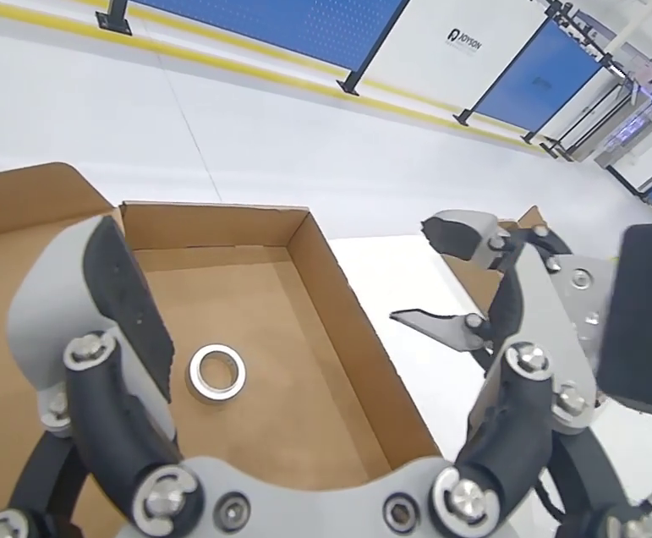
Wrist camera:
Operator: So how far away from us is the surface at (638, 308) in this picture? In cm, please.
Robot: That's 14.8 centimeters.
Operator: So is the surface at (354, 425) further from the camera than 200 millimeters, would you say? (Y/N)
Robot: Y
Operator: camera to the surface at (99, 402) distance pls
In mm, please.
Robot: Approximately 74 millimeters.
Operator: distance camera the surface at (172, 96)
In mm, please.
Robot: Around 1680 millimeters.
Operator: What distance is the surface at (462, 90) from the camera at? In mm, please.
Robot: The depth is 3153 millimeters.
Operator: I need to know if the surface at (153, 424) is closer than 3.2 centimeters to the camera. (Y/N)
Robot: N
